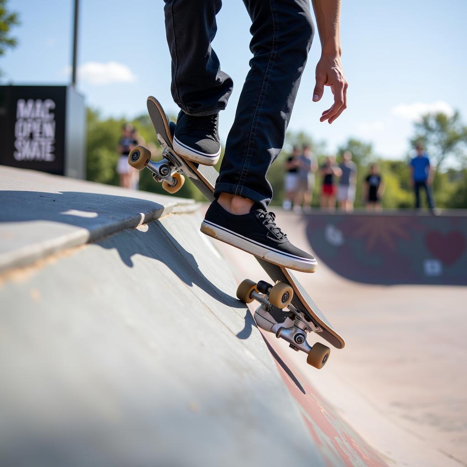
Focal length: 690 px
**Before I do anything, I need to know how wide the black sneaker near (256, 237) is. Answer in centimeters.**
10.2

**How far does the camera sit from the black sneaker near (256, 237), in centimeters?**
157.4

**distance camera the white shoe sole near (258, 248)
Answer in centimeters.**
157.8

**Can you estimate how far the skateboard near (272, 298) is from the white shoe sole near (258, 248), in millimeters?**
118

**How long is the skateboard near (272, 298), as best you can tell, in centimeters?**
78.6

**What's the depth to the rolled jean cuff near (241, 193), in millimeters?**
1548

